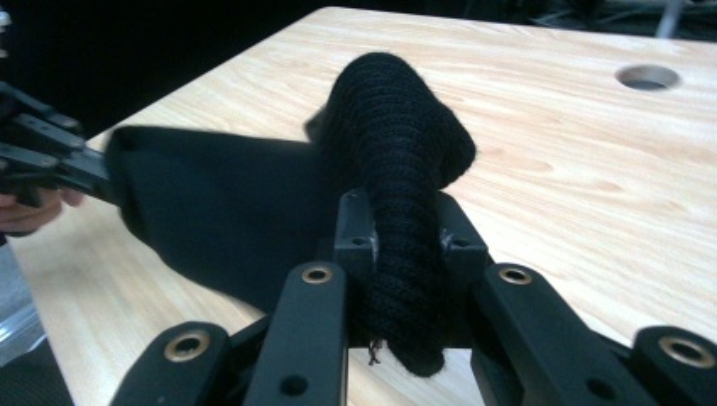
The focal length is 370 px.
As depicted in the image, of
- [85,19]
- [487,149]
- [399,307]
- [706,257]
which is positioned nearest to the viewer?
[399,307]

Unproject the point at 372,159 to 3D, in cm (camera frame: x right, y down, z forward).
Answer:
(0.4, -1.1, 9.1)

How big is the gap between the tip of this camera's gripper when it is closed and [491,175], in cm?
22.3

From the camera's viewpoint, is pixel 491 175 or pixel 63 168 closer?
pixel 63 168

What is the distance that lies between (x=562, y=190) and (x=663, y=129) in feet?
0.375

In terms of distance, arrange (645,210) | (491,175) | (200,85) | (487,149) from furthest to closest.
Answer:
(200,85), (487,149), (491,175), (645,210)

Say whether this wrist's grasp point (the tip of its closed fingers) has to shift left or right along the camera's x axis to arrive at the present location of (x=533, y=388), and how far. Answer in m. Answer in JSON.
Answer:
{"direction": "right", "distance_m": 0.017}

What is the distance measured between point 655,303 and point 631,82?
0.250 meters

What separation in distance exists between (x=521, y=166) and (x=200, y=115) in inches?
15.78

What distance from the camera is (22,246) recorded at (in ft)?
1.203

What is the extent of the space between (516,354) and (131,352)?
0.928ft

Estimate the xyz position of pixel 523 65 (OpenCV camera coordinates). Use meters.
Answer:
(0.190, -0.158, 0.419)

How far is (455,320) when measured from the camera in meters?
0.083

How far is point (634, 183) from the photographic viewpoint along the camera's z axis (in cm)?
27.2

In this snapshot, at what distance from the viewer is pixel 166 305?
27.9 cm

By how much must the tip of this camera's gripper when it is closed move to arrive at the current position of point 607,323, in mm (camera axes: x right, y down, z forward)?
(134, 63, 96)

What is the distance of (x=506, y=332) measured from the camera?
63 millimetres

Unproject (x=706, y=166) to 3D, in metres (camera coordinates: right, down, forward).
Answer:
(0.258, -0.027, 0.271)

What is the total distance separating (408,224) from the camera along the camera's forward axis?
80 mm

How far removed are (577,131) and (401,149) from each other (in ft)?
0.995

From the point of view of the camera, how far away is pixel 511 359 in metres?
0.060

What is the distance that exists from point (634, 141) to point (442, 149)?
0.293m

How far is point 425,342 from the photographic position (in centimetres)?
7.7

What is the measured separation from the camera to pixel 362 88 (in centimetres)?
9.8

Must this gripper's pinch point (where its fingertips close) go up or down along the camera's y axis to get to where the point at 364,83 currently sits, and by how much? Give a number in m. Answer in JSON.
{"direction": "up", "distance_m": 0.038}

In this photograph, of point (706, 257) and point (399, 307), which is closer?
point (399, 307)

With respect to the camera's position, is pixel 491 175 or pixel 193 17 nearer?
pixel 491 175
